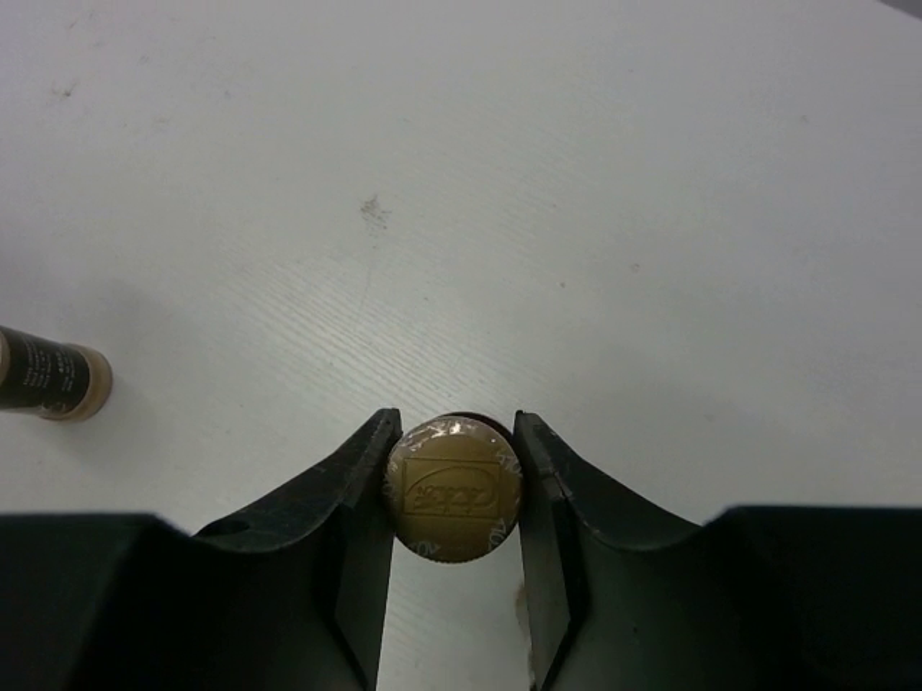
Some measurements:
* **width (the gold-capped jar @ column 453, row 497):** 27 millimeters
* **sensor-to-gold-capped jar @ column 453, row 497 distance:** 110 millimeters
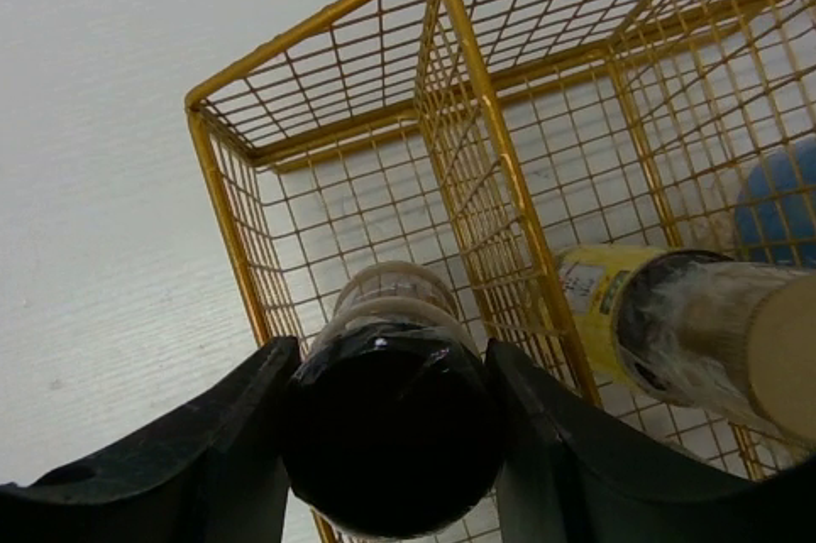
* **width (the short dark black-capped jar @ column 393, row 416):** 38 millimeters
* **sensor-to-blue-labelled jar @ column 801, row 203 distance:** 175 millimeters
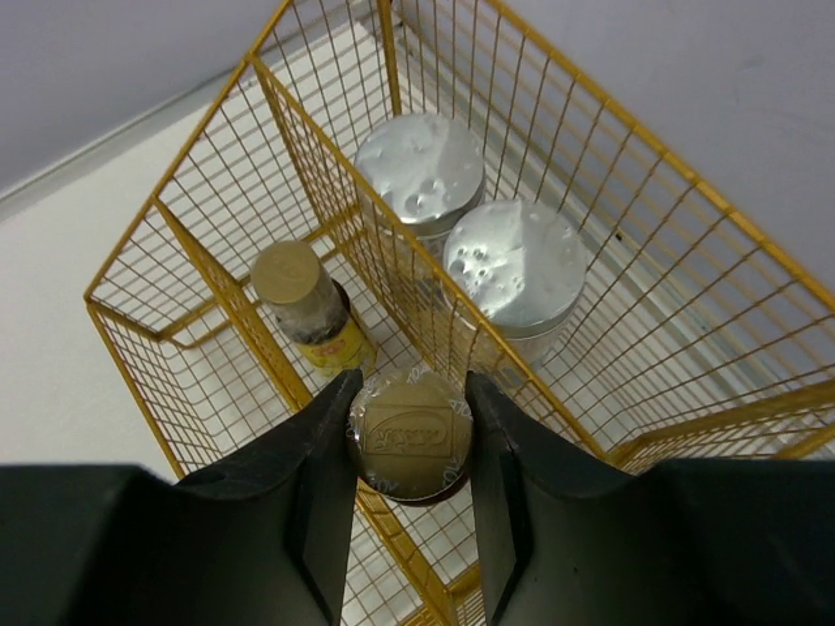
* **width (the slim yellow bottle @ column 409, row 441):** 26 millimeters
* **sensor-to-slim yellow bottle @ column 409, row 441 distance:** 108 millimeters
